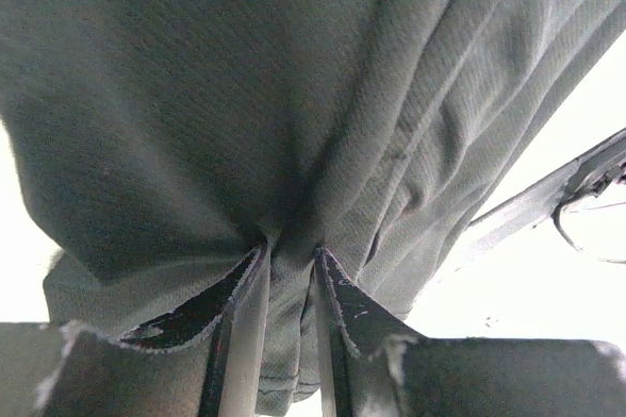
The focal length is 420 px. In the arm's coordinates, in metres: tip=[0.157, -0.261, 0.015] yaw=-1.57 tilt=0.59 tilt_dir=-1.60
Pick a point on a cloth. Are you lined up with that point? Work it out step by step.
Cloth: pixel (200, 103)
Where the gripper would land: (287, 252)
Error right in the image ≈ -0.015 m
Error up in the image ≈ 0.066 m
Image right, in the arm's axes = (cos(yaw), sin(yaw)) = (cos(-1.57), sin(-1.57)) = (0.001, -1.000)
Image up, in the arm's axes = (-sin(yaw), cos(yaw)) = (1.000, 0.001)
Move = error right · image right + error up · image up = -0.015 · (0.001, -1.000) + 0.066 · (1.000, 0.001) = (0.066, 0.015) m
Target = tip + move = (0.157, -0.261) + (0.066, 0.015) = (0.223, -0.246) m
Length of the move = √(0.066² + 0.015²) = 0.068 m
Lined up (within 0.02 m)? 0.068 ≥ 0.02, so no
